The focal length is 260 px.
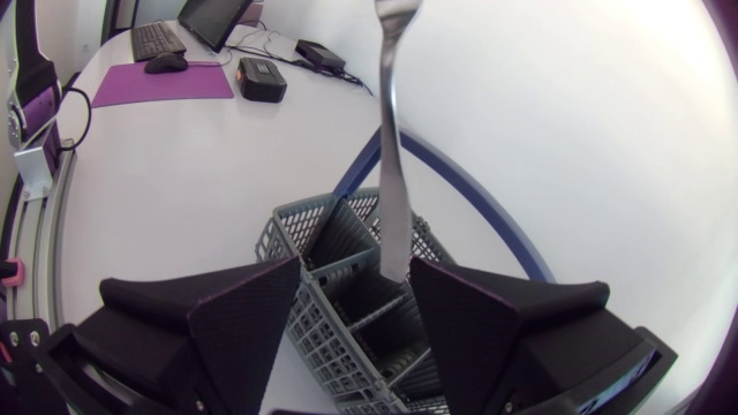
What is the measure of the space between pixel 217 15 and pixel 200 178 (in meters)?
0.719

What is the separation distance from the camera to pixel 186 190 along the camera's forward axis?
305 millimetres

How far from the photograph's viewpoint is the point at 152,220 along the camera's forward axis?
25.0 centimetres

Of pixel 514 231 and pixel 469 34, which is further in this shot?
pixel 469 34

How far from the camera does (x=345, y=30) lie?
39.92 inches

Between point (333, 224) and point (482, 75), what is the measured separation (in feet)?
2.152

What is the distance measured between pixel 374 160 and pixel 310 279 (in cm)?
10.7

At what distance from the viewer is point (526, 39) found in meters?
0.517

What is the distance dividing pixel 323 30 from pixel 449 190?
3.370 feet

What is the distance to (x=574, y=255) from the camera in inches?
19.73

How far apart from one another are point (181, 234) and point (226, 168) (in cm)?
14.1

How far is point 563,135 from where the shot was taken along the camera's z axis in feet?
1.649

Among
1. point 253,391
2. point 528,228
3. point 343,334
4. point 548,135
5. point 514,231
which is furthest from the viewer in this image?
point 528,228

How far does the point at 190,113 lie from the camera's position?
16.57 inches

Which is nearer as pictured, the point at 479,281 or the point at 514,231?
the point at 479,281

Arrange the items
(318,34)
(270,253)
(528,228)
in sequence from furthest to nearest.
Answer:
(318,34), (528,228), (270,253)

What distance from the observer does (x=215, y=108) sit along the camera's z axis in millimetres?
466

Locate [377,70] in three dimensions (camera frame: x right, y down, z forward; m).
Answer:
(0.073, -0.470, 0.920)

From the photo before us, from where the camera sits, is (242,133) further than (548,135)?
No

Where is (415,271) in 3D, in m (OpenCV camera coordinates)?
(0.025, 0.034, 0.111)

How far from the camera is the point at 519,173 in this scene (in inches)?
24.01

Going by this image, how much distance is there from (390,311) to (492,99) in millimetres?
657

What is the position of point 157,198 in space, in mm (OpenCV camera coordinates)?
(-265, 6, 272)
